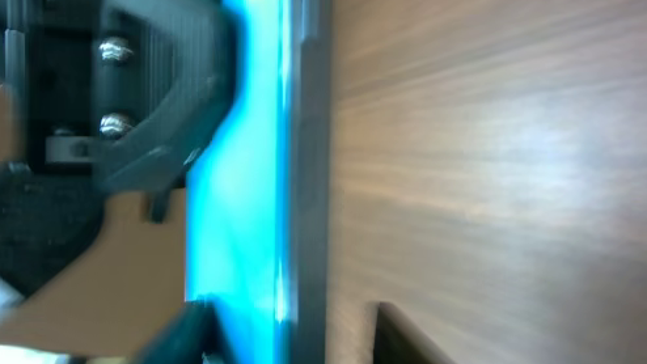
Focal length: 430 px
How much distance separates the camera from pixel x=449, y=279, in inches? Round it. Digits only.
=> 14
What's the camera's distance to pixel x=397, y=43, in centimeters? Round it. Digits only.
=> 50
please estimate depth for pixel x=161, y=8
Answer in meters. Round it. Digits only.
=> 0.09
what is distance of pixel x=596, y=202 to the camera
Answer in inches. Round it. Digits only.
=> 11
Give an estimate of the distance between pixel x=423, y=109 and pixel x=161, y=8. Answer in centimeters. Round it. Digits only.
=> 37
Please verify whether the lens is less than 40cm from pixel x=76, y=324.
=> No
